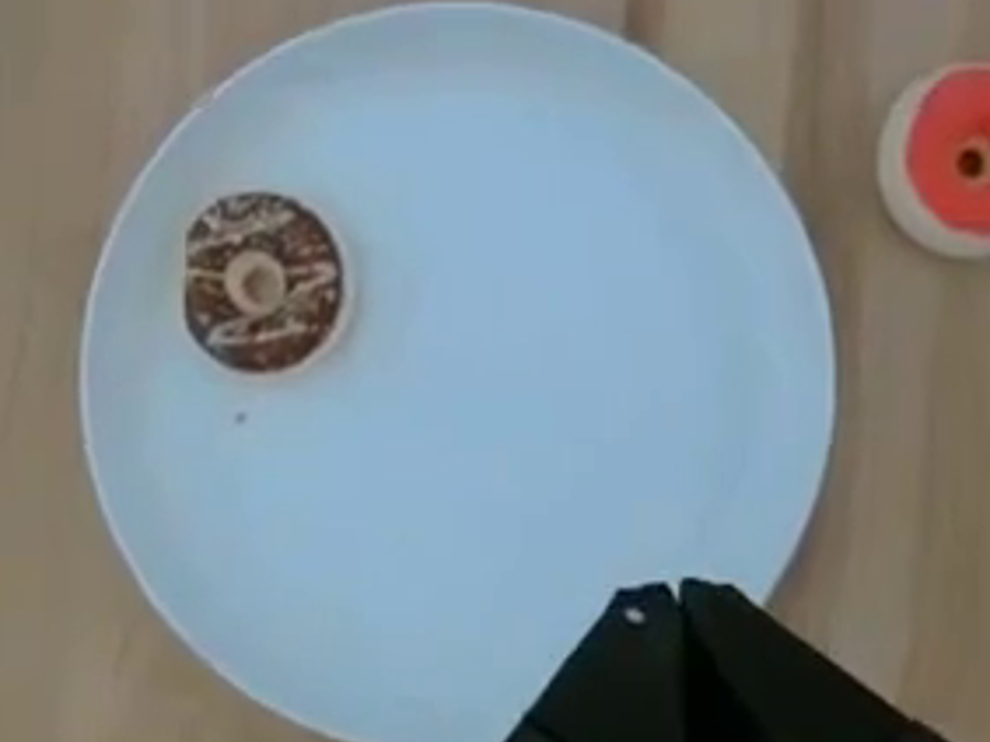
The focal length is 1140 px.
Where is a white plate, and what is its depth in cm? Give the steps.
Pixel: (477, 439)
Opposite edges: (121, 548), (776, 179)
Size in pixels = √((776 − 121)² + (548 − 179)²) = 752 px
Actual size ≈ 19.2 cm
Distance = focal length × actual size / size in pixels = 1140 × 19.2 / 752 = 29.1 cm
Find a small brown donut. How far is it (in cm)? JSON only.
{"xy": [264, 281], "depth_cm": 29.4}
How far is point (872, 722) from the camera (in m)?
0.074
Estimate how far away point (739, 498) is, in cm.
29.3
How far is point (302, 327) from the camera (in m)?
0.292
